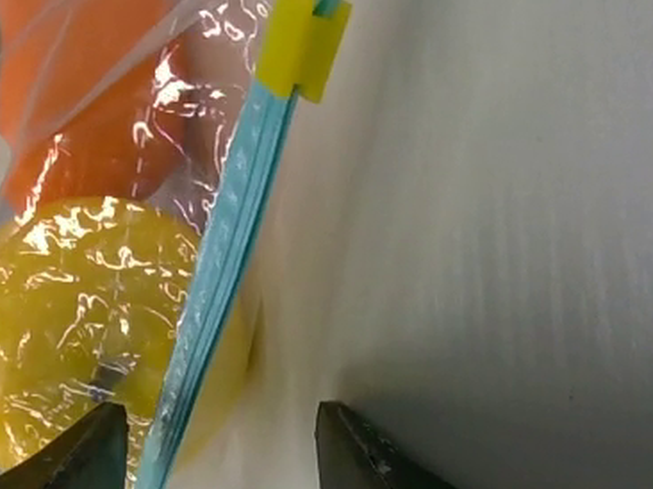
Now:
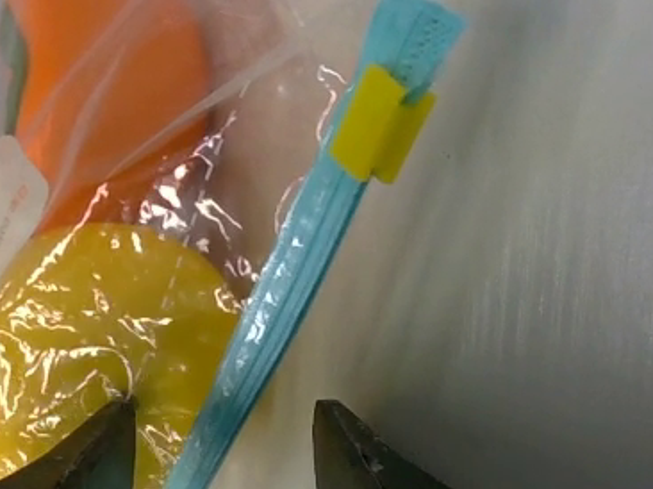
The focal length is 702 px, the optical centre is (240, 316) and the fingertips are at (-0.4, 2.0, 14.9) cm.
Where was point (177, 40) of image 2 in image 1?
out of view
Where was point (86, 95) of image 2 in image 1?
[41, 58]
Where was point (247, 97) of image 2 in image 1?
[185, 42]
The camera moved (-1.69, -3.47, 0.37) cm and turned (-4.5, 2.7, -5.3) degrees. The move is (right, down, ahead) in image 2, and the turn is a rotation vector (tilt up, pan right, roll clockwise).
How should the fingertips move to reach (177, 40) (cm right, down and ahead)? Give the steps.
Same point in image 1: out of view, so can't triangulate
Depth ≈ 16.4 cm
Right of the camera = (x − centre x) × depth ÷ focal length = (177 − 240) × 16.4 ÷ 702 = -1.5 cm
Down from the camera = (y − centre y) × depth ÷ focal length = (40 − 316) × 16.4 ÷ 702 = -6.4 cm
From the fingertips = (right, down, depth) − fingertips = (-1.5, -6.4, 16.4) − (-0.4, 2.0, 14.9) = (-1.1, -8.4, 1.5) cm
Between the fingers? no
